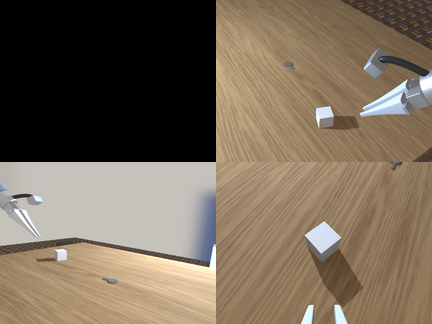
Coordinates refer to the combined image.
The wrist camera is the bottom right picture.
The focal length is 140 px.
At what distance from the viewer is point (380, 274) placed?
212mm

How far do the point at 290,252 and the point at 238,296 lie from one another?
0.091 m

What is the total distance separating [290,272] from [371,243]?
138 millimetres

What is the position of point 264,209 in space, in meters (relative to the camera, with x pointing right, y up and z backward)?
(-0.111, 0.064, -0.266)

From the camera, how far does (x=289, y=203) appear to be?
27.2 cm

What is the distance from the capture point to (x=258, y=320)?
18.6 cm

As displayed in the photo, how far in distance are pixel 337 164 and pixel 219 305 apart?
0.339m

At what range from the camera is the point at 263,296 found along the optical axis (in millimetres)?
199

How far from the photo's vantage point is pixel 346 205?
27.0 centimetres

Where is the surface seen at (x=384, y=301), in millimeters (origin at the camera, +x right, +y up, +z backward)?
(83, -80, -196)

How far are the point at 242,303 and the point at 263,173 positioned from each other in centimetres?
26.0

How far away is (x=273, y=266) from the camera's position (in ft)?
0.715

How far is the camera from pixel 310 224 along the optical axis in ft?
0.824

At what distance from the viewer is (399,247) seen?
23.1 cm

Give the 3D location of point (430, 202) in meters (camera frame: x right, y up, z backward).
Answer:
(0.208, 0.079, -0.273)

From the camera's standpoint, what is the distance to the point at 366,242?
0.235 m
